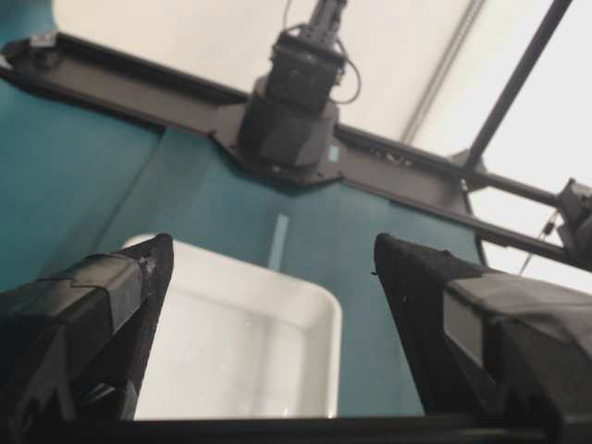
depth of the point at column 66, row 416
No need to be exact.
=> I'd say 90 mm.
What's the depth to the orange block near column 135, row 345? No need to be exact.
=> I can't spot any orange block.
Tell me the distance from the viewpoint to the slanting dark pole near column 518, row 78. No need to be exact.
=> Roughly 940 mm.
